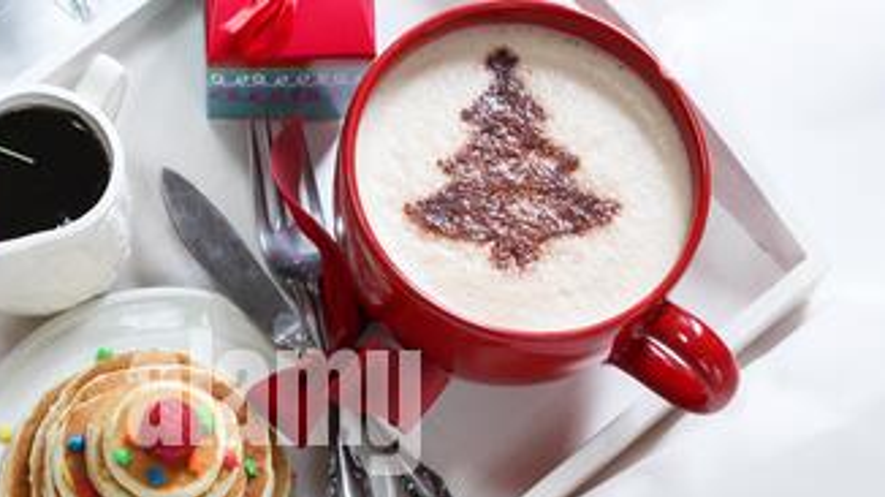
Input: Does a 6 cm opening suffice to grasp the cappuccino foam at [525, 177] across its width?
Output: No
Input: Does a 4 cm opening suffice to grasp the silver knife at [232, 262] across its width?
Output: Yes
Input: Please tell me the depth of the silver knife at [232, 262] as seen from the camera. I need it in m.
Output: Approx. 0.975 m
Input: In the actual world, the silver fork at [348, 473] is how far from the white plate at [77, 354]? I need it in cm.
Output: Approx. 11.2 cm
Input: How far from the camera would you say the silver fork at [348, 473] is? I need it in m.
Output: Approx. 0.952 m
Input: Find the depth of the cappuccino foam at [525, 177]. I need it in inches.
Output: Approx. 35.9 in
